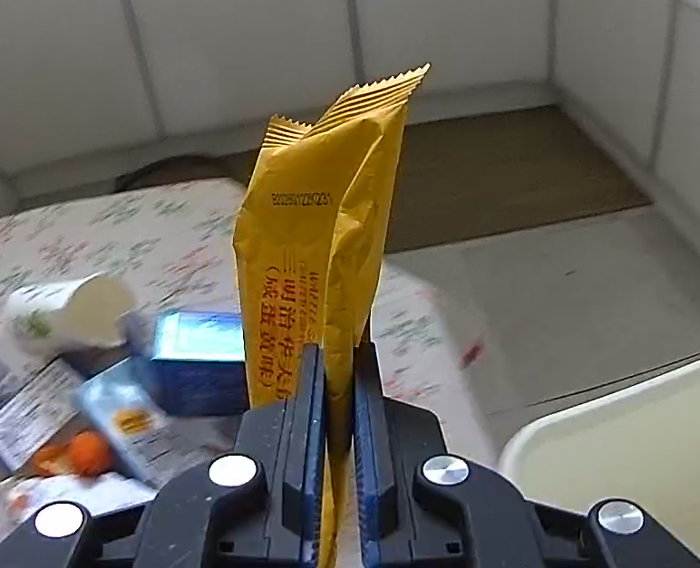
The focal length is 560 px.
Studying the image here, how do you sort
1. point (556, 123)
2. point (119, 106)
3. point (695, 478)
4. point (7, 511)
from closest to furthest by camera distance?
1. point (7, 511)
2. point (695, 478)
3. point (119, 106)
4. point (556, 123)

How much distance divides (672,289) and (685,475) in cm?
41.6

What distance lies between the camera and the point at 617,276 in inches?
29.57

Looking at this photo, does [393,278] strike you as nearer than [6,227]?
Yes

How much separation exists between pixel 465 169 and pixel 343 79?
290 mm

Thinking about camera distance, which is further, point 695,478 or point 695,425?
point 695,478

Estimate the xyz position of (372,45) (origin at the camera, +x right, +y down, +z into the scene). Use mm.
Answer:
(43, -442, 976)

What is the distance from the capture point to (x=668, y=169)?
0.731 m

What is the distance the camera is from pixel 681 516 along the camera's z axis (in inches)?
15.63

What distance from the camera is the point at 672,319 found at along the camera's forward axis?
677 mm

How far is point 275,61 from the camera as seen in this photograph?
0.969 metres

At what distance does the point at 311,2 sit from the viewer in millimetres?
903

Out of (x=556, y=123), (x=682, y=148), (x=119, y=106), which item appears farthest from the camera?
(x=556, y=123)

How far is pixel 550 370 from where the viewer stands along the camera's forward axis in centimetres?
65.2

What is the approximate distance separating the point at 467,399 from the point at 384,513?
0.276 meters

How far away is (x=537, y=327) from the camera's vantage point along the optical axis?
2.319ft

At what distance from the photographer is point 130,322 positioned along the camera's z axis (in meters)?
0.291

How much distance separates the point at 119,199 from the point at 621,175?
2.737 feet

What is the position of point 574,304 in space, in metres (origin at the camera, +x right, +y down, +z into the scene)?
(0.307, 0.033, 0.726)

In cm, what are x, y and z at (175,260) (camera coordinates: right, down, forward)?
(-14.8, -1.8, 46.1)

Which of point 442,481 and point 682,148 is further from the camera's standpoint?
point 682,148

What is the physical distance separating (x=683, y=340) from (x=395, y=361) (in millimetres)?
502

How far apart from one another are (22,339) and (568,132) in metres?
1.029
